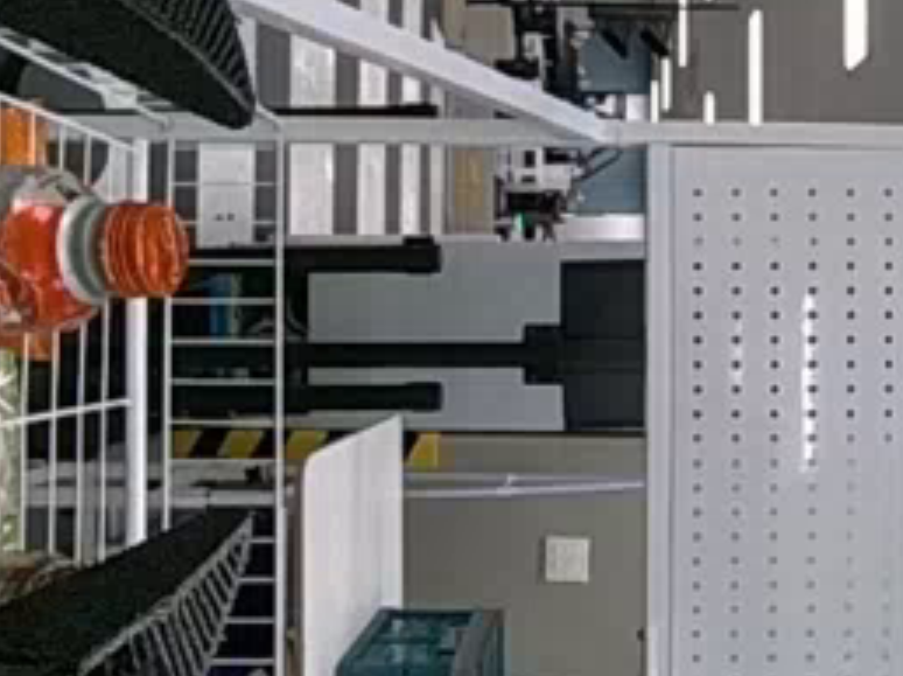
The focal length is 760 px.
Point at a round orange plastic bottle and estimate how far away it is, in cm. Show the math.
Position in the image: (36, 253)
Edges: (54, 169), (54, 330)
Span in pixels = 330 − 169 = 161 px
Real span ≈ 6.2 cm
Distance from the camera = focal length × real span ÷ span in pixels = 760 × 6.2 ÷ 161 = 29.3 cm
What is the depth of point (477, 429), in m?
2.151
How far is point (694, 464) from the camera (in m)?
0.492
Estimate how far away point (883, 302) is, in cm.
49.0
